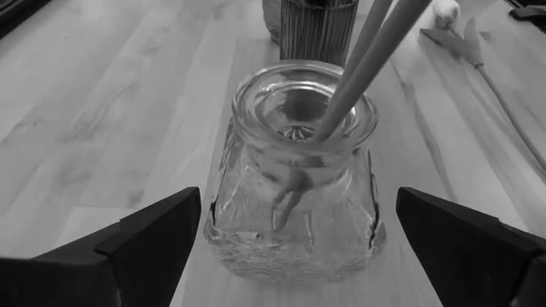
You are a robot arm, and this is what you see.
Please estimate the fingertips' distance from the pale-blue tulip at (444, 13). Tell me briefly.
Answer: roughly 390 millimeters
